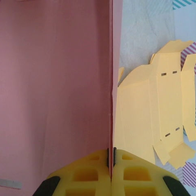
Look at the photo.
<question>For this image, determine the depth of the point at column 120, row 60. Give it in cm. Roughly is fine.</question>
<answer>I'd estimate 24 cm.</answer>
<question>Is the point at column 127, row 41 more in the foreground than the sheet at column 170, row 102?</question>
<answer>yes</answer>
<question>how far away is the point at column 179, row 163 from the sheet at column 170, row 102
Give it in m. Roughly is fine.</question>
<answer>Straight line: 0.14 m.</answer>
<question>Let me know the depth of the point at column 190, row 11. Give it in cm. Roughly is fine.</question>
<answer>I'd estimate 38 cm.</answer>
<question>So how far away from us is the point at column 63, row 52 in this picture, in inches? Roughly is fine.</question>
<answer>It's 6 in away.</answer>
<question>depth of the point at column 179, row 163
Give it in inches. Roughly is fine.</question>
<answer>Somewhere near 14 in.</answer>
